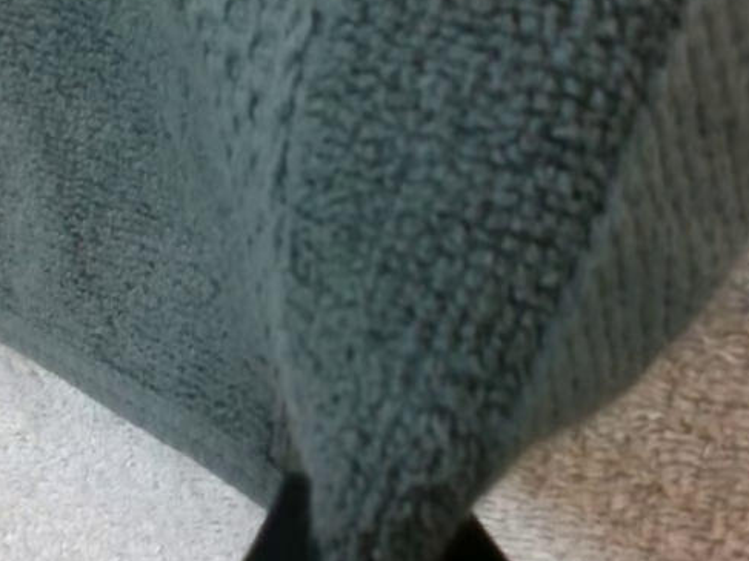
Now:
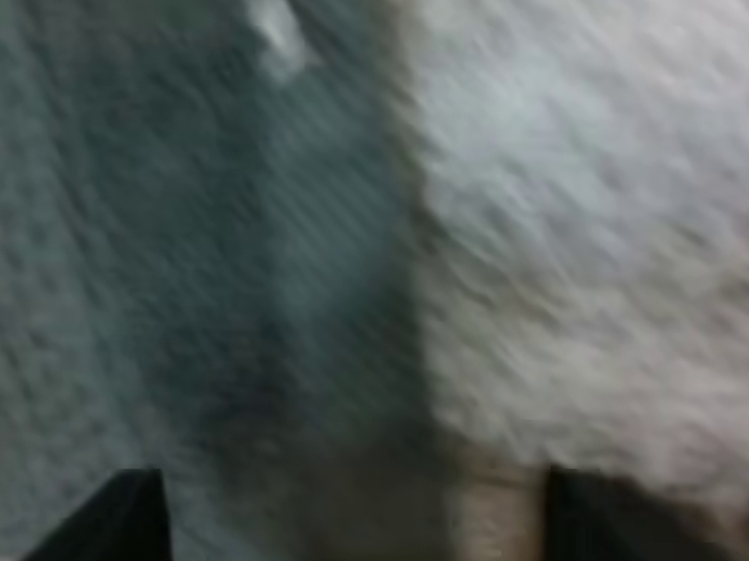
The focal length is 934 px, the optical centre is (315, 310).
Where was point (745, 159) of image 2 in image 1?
out of view
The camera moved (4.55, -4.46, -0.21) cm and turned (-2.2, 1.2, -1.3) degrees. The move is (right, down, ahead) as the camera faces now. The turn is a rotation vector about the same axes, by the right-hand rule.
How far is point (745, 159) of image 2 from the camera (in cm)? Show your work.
In image 1: out of view, so can't triangulate
Depth by eye ~ 9.0 cm
